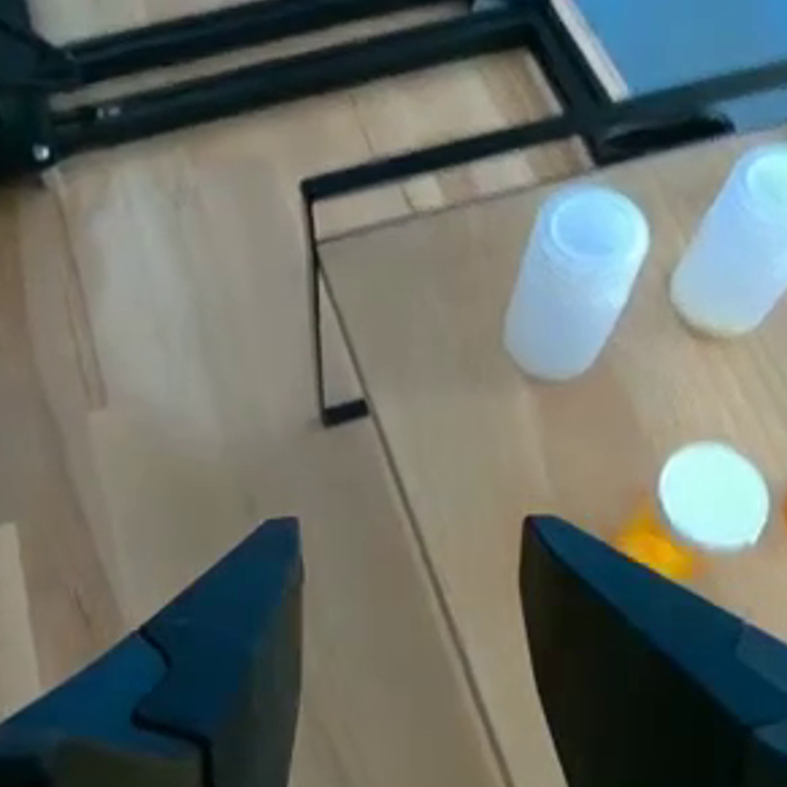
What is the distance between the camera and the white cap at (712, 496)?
21.0 cm
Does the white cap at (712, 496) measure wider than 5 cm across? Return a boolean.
false
